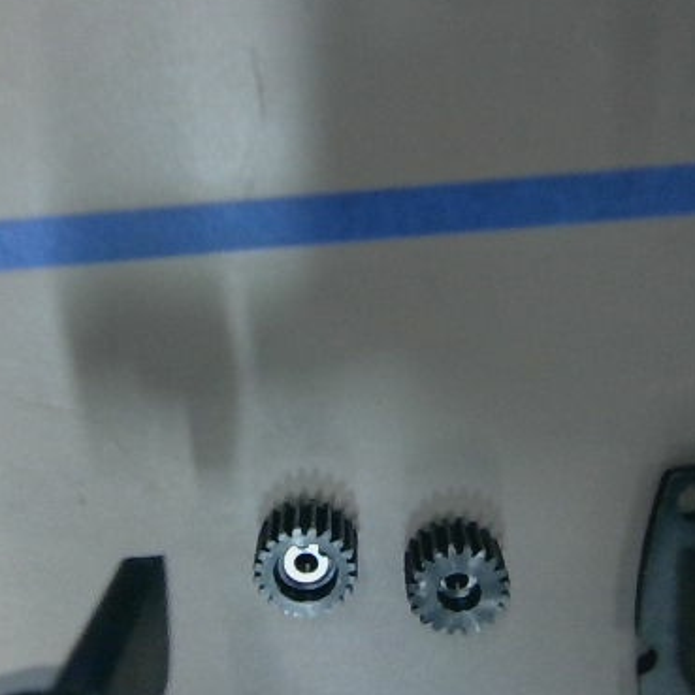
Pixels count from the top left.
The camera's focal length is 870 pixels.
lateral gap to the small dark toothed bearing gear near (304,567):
2 centimeters to the left
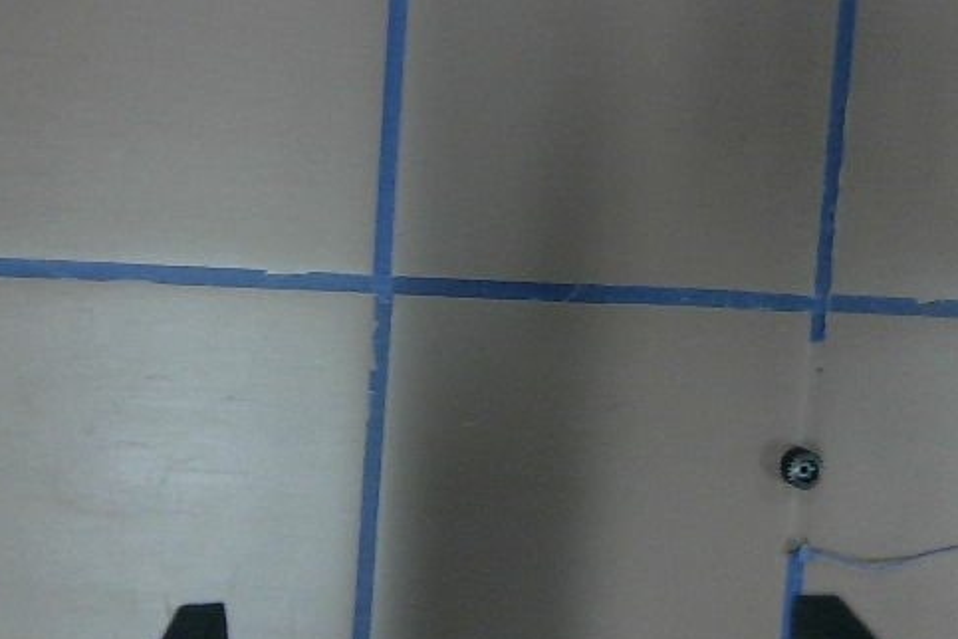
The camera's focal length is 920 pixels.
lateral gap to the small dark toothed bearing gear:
19 centimeters to the right
